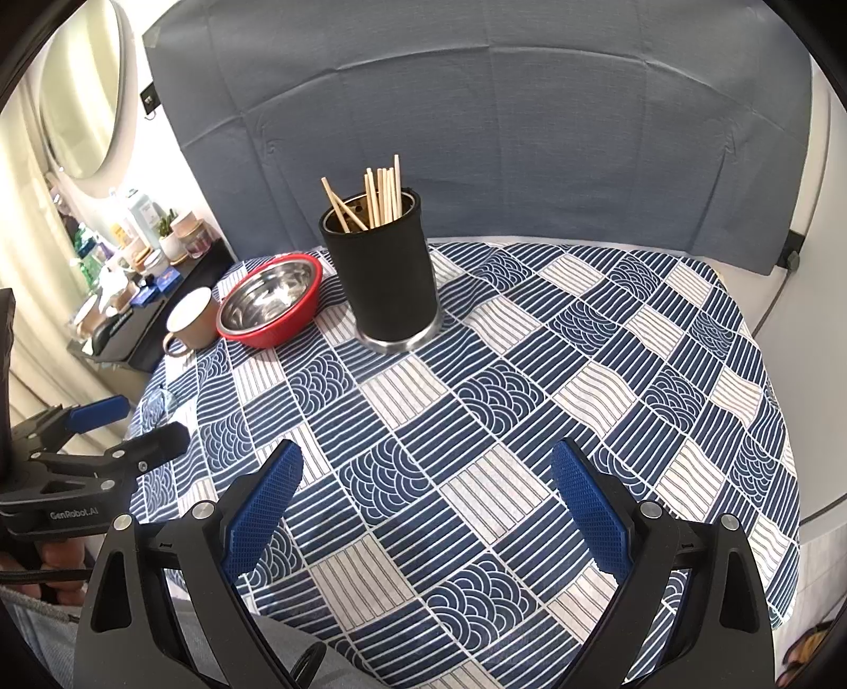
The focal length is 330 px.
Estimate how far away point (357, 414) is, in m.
0.350
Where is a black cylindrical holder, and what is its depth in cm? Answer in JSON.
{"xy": [384, 266], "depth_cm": 31.2}
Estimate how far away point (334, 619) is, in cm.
21.1
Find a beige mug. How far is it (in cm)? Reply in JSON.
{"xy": [192, 317], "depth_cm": 42.5}
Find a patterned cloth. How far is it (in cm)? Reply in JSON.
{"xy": [427, 546], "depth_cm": 25.0}
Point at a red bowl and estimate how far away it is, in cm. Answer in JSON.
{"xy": [263, 336], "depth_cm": 38.8}
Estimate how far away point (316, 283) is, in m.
0.415
